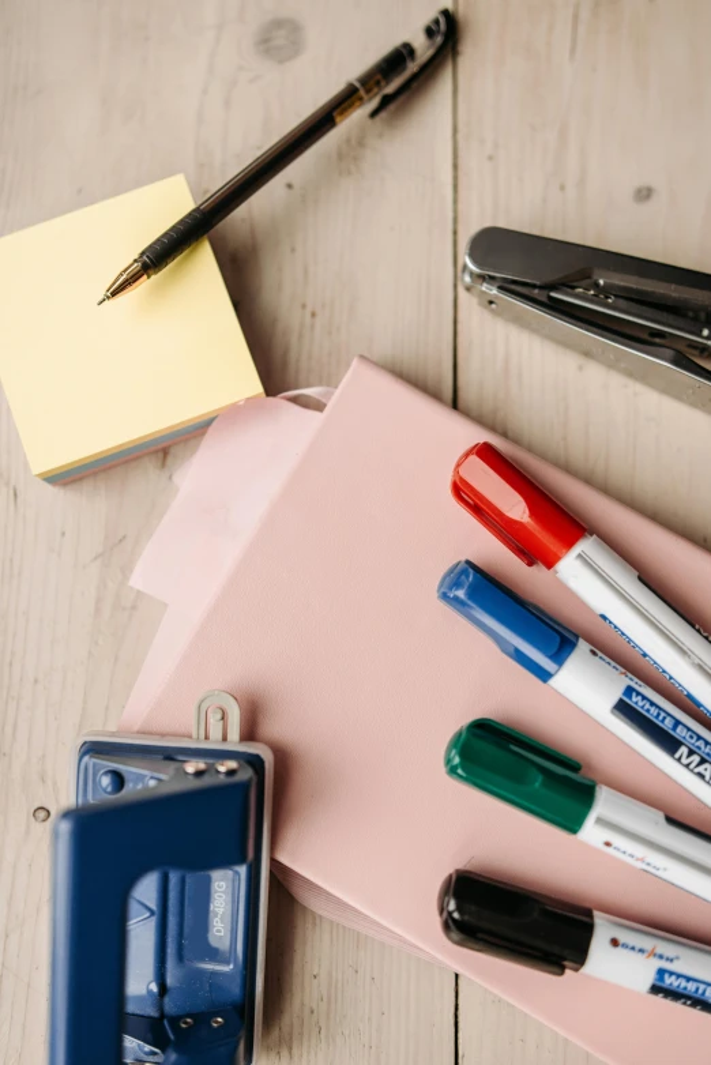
The distance between the lens and the surface at (587, 452) is 491 millimetres.
From the lens, the red marker cap at (514, 507) is about 452 millimetres away.
The camera sees the black pen grip at a depth of 484 millimetres.
The vector from the green marker cap at (520, 772) to the red marker cap at (514, 507) has a length of 82 millimetres.
The direct distance between the ballpoint pen at (292, 147) and the blue marker cap at (508, 620) works out to 180 millimetres.
The camera sees the black marker cap at (514, 924) at a depth of 437 millimetres.
The image puts the ballpoint pen at (292, 147) at a depth of 496 millimetres.
The estimated distance from the black pen grip at (175, 241) to the black marker cap at (514, 924) is 246 millimetres.
